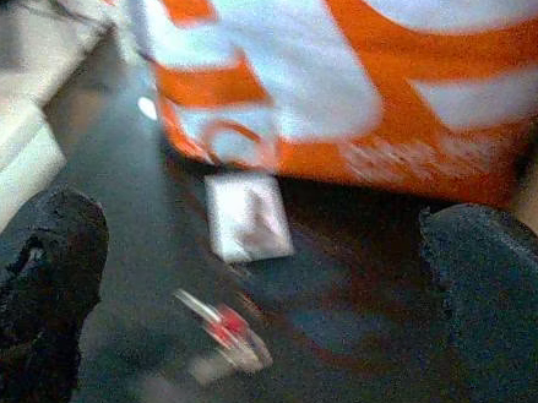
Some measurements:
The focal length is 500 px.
**Question:** I'm wondering whether the white card @ (249,225) is less wide than 40 mm.
**Answer:** No.

**Question:** How much distance separates the camera from the white card @ (249,225) in millimetres?
**Answer:** Approximately 368 mm.

